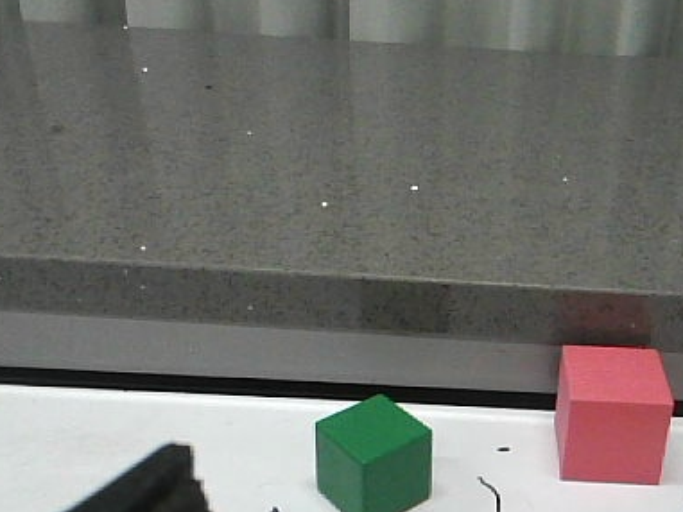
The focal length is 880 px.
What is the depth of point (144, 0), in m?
1.075
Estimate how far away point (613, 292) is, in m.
0.544
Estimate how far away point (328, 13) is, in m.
1.123
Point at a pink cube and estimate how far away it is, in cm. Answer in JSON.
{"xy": [615, 400], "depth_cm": 49.8}
